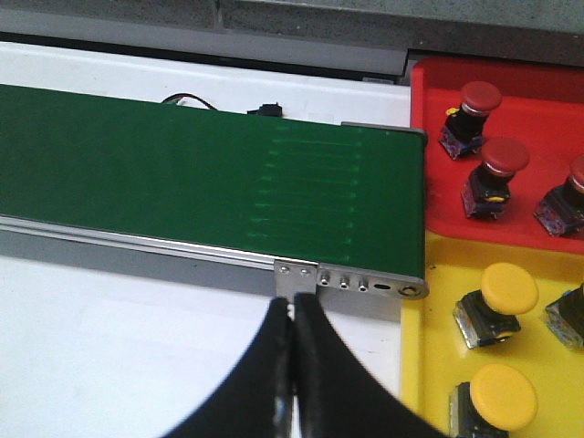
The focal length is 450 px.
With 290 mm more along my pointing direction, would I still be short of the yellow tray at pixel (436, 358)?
Nope

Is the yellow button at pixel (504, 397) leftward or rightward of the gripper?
Right

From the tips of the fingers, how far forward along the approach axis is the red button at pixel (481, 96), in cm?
33.3 cm

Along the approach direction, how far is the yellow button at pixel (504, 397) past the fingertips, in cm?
11.2 cm

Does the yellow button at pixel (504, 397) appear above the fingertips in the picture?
Nope

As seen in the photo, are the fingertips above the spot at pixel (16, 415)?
Yep

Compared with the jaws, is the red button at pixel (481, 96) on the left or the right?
Right

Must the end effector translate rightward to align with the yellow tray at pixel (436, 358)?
Yep

